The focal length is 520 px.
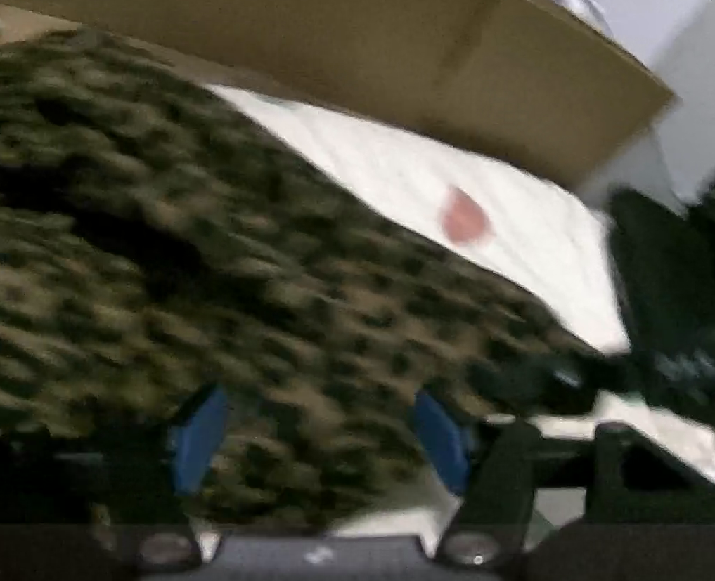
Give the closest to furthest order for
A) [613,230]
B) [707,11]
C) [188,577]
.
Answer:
[188,577] → [707,11] → [613,230]

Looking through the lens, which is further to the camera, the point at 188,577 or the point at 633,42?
the point at 633,42

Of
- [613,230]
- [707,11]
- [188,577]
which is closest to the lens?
[188,577]

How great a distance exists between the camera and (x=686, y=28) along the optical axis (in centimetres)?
41.8

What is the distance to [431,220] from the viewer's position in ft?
1.454

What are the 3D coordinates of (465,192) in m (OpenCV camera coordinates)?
(0.105, -0.093, 0.485)

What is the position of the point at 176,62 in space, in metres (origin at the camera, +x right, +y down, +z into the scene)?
(-0.193, -0.245, 0.491)

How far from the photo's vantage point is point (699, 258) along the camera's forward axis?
593 millimetres

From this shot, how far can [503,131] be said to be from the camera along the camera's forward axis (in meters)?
0.520

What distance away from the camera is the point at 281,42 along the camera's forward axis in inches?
19.31

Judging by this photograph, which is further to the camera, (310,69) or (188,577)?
(310,69)

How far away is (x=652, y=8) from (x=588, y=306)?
34.0 cm

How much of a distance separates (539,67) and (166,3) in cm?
39.1

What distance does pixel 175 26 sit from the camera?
1.568 ft

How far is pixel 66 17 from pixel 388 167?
0.412m

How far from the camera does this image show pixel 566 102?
46.5 cm

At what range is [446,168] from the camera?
493mm

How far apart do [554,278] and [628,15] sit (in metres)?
0.326

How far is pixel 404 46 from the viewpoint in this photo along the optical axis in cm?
48.9

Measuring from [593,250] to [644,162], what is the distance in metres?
0.180

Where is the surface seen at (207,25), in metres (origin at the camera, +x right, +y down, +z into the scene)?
(-0.155, -0.280, 0.477)

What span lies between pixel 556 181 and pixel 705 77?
235mm

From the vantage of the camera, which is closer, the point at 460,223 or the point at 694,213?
the point at 460,223
